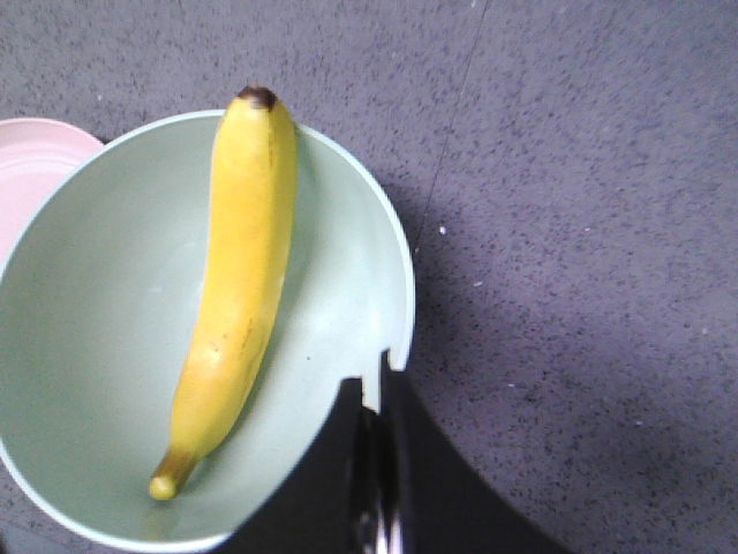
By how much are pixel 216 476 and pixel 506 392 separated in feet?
0.517

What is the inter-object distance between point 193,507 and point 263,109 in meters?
0.178

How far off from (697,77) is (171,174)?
32.2cm

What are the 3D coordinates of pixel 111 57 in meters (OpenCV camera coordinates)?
(-0.190, -0.154, 0.429)

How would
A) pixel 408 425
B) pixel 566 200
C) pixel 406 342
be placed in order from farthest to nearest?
pixel 566 200, pixel 406 342, pixel 408 425

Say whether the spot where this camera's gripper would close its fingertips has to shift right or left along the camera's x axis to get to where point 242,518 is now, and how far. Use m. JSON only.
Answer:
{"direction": "left", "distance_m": 0.055}

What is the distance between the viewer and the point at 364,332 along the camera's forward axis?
0.313 meters

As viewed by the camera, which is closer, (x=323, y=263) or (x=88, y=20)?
(x=323, y=263)

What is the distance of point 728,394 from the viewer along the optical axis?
295 millimetres

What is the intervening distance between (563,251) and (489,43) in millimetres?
155

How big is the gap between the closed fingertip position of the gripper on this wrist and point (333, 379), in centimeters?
19.9

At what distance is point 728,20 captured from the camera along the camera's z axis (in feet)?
1.202

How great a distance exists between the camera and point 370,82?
15.36 inches

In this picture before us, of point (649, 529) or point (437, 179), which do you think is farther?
point (437, 179)

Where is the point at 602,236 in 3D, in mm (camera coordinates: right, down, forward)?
(138, -16, 333)

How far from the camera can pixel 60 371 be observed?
0.285 meters

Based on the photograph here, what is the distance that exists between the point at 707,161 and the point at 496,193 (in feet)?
0.404

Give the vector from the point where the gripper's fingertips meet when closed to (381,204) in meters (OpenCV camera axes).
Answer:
(0.004, -0.058, 0.136)

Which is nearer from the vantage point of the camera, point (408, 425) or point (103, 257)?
point (408, 425)

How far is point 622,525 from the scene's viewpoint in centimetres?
28.3

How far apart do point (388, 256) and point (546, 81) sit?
190 mm

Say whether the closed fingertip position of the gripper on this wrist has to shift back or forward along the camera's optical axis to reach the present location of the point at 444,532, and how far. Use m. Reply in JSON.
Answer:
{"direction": "back", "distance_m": 0.053}

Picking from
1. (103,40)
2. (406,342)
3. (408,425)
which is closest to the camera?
(408,425)

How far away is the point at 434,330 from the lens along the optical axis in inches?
12.91

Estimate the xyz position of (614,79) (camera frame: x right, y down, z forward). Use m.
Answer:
(0.158, -0.118, 0.365)

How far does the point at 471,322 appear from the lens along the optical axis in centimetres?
32.7

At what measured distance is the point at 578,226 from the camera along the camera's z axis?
337 mm
